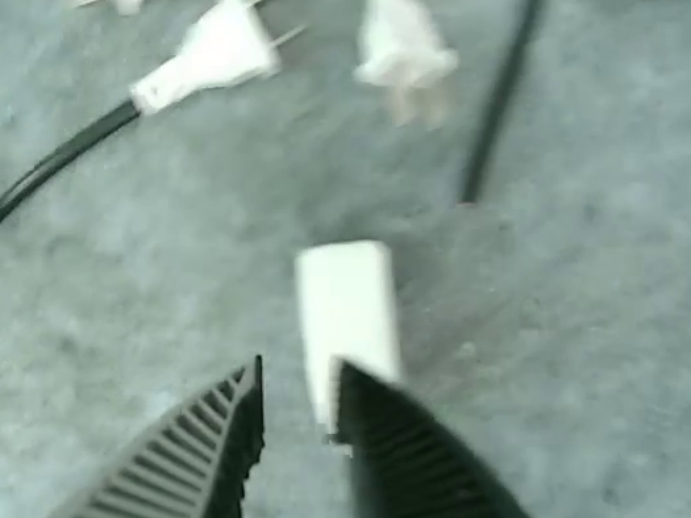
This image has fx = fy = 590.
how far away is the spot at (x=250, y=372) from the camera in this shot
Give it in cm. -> I'd estimate 11.5 cm.
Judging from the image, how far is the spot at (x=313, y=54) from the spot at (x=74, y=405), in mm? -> My estimate is 129 mm.
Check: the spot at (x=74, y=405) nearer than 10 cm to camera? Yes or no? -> no
